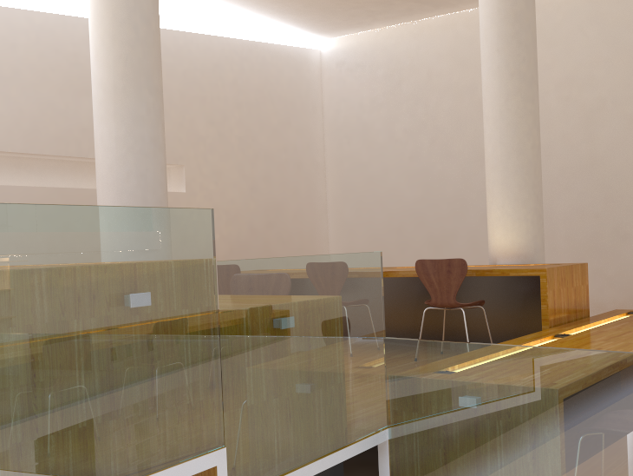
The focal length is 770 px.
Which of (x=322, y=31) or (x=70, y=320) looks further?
(x=322, y=31)

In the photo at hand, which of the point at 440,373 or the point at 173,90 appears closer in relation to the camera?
the point at 440,373

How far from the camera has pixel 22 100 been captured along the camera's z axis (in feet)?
19.9

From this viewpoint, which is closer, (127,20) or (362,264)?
(362,264)

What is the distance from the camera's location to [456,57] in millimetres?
8065

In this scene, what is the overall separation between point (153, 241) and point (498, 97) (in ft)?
14.0

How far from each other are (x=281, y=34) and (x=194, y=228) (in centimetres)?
679

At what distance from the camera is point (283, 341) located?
274 centimetres

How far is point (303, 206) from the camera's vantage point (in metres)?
8.78

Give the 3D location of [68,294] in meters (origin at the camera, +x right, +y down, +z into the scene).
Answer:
(-0.64, 0.14, 1.98)

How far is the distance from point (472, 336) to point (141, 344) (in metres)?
4.22

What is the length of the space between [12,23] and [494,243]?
13.5 ft

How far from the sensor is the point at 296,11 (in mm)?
7941

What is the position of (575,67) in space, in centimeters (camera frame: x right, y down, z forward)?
(244, -160, 730)

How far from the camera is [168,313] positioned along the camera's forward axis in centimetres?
228

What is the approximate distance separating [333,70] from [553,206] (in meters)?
3.11

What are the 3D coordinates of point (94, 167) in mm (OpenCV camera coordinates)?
(-1974, -626, 6834)

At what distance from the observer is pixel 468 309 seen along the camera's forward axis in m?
6.03

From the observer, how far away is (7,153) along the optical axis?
238 inches

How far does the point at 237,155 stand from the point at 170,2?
1610mm

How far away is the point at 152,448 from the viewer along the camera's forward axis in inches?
86.4

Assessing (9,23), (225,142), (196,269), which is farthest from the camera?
(225,142)

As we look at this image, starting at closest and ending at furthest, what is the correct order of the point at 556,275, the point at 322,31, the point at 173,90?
the point at 556,275 → the point at 173,90 → the point at 322,31
